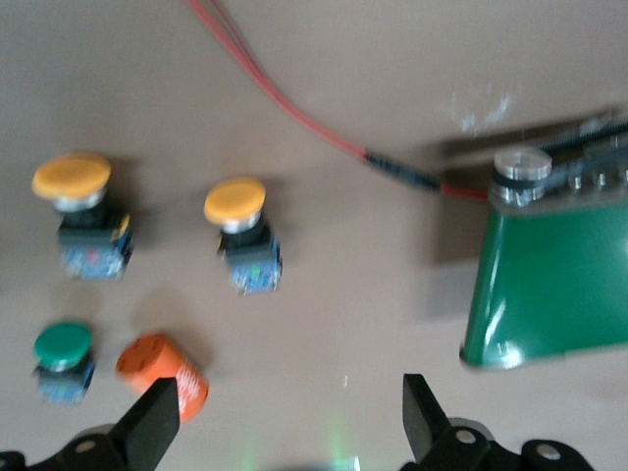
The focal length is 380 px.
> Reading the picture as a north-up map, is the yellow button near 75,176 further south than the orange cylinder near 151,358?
no
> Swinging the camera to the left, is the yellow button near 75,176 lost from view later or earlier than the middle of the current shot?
later
